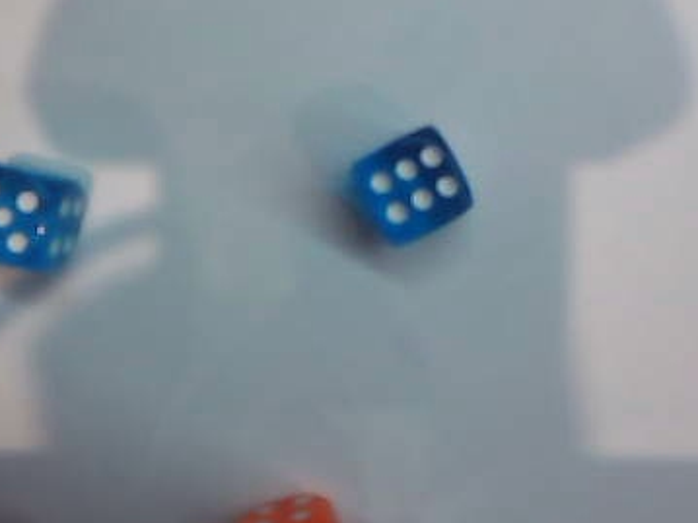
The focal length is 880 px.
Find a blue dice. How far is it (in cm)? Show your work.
Pixel: (409, 185)
Edge pixels: (364, 211), (458, 164)
Span in the image = √((458 − 364)² + (211 − 164)²) = 105 px
Actual span ≈ 1.2 cm
Distance = focal length × actual span ÷ span in the image = 880 × 1.2 ÷ 105 = 10.1 cm
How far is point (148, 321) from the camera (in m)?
0.12
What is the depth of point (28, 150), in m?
0.12
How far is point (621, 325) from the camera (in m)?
0.11
